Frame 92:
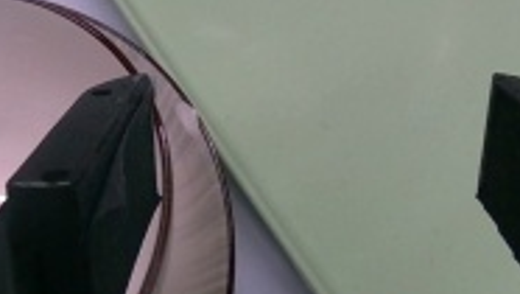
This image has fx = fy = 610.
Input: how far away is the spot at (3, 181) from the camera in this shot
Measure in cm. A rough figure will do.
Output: 20
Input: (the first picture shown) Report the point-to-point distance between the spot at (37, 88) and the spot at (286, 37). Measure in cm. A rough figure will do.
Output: 9
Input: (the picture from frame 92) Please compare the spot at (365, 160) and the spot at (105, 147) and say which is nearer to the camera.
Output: spot at (105, 147)
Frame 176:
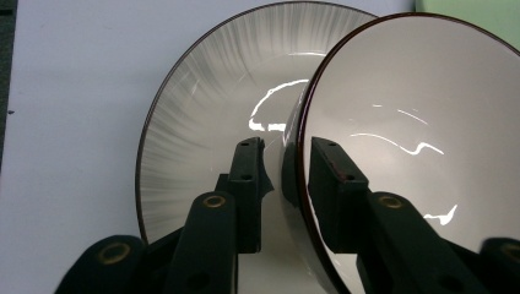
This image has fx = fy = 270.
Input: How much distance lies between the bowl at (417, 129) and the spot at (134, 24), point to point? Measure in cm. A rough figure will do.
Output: 17
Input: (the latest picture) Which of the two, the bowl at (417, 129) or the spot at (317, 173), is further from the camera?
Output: bowl at (417, 129)
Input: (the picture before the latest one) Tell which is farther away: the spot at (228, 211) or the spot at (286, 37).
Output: spot at (286, 37)
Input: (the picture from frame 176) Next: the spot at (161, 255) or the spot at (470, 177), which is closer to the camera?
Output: spot at (161, 255)
